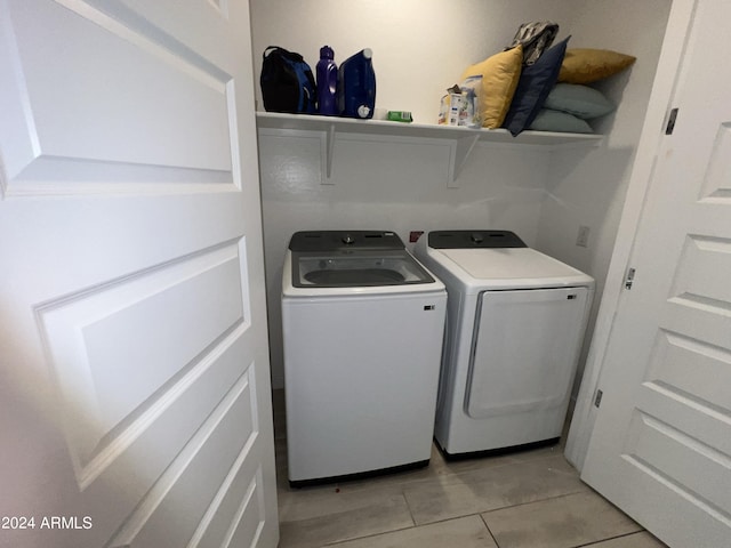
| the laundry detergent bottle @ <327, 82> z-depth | 1.54 metres. |
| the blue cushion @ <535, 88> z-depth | 1.61 metres. |
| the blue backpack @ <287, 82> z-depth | 1.49 metres. |
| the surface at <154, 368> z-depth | 0.75 metres. |
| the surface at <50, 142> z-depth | 0.59 metres. |
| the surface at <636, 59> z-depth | 1.68 metres. |
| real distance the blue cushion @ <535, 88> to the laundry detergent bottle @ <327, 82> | 0.87 metres. |
